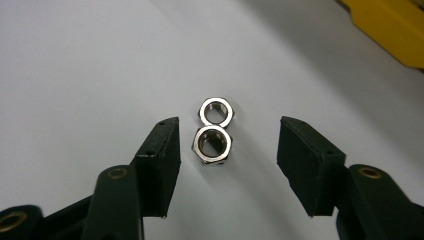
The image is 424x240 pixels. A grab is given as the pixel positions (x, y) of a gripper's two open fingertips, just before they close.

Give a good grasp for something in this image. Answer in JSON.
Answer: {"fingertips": [[176, 151], [247, 142]]}

